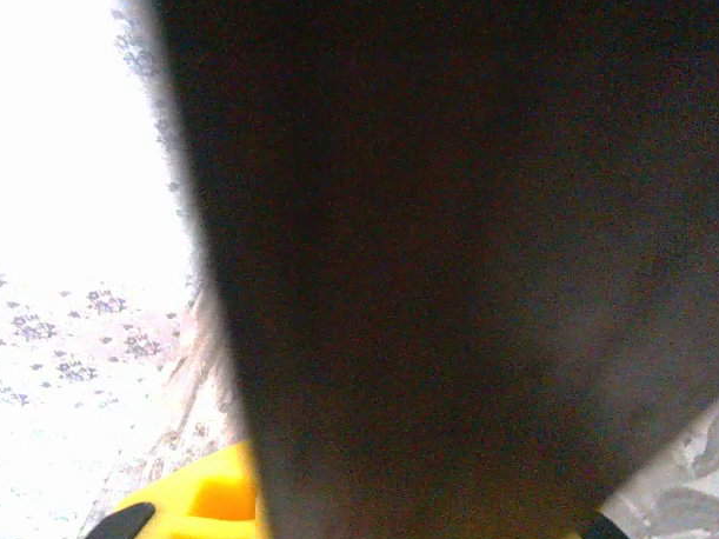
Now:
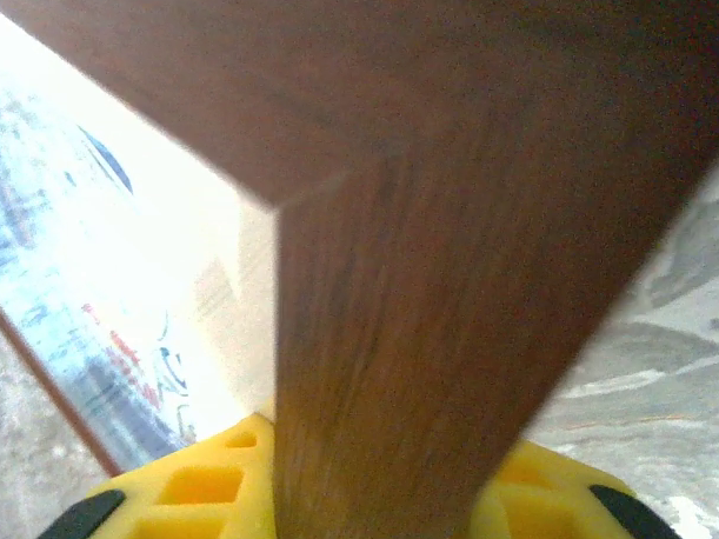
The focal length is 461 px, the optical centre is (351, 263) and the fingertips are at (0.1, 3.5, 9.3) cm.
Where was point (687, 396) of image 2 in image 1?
out of view
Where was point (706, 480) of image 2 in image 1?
out of view
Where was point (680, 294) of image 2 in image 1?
[714, 469]
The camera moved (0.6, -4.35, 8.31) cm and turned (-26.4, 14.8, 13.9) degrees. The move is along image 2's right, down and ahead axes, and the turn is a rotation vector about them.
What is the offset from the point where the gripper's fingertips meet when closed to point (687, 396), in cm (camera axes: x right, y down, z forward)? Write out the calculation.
In image 1: out of view, so can't triangulate
Depth by eye ≈ 10.6 cm
Right of the camera = (x - centre x) × depth / focal length = (687 - 351) × 10.6 / 461 = 7.7 cm
Down from the camera = (y - centre y) × depth / focal length = (396 - 263) × 10.6 / 461 = 3.1 cm
Offset = (right, down, depth) - fingertips = (7.7, 3.1, 10.6) - (0.1, 3.5, 9.3) = (7.6, -0.4, 1.3) cm
Between the fingers? no
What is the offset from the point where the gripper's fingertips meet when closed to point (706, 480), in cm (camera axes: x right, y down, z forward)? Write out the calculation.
In image 1: out of view, so can't triangulate
Depth by eye ≈ 10.8 cm
Right of the camera = (x - centre x) × depth / focal length = (706 - 351) × 10.8 / 461 = 8.3 cm
Down from the camera = (y - centre y) × depth / focal length = (480 - 263) × 10.8 / 461 = 5.1 cm
Offset = (right, down, depth) - fingertips = (8.3, 5.1, 10.8) - (0.1, 3.5, 9.3) = (8.2, 1.6, 1.5) cm
Between the fingers? no
